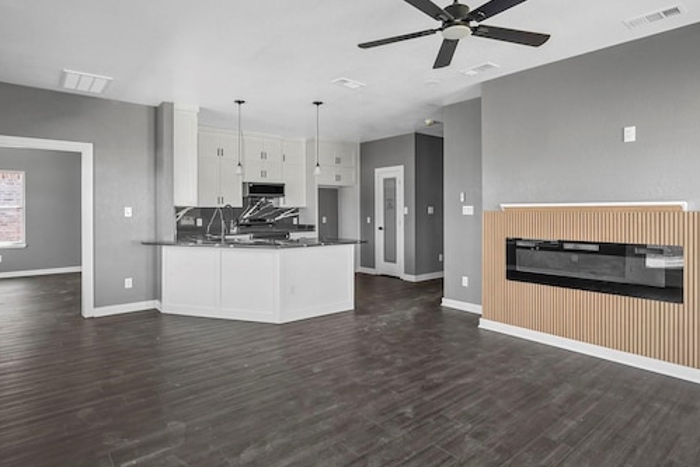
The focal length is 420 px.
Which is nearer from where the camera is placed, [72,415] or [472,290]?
[72,415]

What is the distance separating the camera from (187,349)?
4.17 metres

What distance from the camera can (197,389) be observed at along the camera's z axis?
327 cm

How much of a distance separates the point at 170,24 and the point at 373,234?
6.04 meters

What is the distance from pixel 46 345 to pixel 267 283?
2.20 m

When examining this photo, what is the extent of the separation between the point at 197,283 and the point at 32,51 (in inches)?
115

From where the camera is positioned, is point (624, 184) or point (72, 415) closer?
point (72, 415)

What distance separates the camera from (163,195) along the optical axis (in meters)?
5.81

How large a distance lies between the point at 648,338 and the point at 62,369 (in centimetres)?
490

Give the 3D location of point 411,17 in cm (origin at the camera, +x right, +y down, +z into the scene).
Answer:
(46, -160, 302)

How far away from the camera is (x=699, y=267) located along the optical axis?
3188 mm

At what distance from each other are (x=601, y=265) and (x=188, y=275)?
4.63 metres

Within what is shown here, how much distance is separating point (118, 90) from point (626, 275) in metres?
5.73

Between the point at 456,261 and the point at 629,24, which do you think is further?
the point at 456,261

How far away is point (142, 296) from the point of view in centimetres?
589

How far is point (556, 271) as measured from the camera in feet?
13.5

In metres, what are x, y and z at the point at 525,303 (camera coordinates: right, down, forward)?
(1.81, 0.72, 4.36)

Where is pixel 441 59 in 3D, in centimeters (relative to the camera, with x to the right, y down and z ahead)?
(65, -124, 292)

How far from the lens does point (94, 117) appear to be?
17.8ft

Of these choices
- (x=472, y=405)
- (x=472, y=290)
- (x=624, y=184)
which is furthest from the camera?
(x=472, y=290)

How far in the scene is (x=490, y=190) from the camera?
4.68 metres

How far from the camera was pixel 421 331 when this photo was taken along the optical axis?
4.64 meters

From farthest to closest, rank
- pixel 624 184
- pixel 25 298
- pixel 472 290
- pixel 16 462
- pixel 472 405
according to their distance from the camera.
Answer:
1. pixel 25 298
2. pixel 472 290
3. pixel 624 184
4. pixel 472 405
5. pixel 16 462
